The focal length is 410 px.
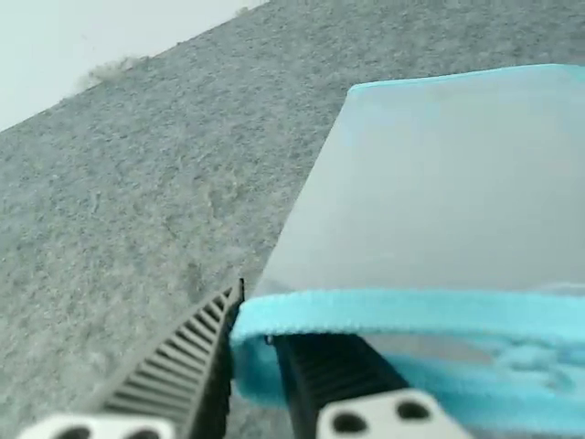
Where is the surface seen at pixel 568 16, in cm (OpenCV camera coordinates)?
(16.4, -12.3, 24.2)

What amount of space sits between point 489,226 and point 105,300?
0.637ft

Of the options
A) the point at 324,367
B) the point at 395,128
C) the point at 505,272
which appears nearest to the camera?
the point at 324,367

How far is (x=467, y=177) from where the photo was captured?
8.05 inches

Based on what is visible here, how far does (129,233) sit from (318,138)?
0.123 meters

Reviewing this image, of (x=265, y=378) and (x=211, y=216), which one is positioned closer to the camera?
(x=265, y=378)

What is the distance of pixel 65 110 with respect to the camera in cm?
33.8

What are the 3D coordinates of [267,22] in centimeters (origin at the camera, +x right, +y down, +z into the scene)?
(-1.9, -16.3, 33.6)

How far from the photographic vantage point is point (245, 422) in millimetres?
167

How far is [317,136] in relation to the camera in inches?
9.56

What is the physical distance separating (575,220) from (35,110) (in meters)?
0.393

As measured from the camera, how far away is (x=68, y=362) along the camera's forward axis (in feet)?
0.663

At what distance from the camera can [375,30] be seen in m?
0.283

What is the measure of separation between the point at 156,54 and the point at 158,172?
0.166 meters

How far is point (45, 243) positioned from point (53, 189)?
46mm

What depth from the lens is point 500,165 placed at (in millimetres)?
203

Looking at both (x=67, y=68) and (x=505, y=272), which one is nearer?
(x=505, y=272)

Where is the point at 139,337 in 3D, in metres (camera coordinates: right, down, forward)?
(-0.073, 0.055, 0.200)

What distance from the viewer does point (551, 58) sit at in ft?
0.758

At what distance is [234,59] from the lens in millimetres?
319

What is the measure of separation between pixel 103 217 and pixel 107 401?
196mm

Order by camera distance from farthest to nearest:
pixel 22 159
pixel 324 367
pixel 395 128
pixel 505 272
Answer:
pixel 22 159 → pixel 395 128 → pixel 505 272 → pixel 324 367
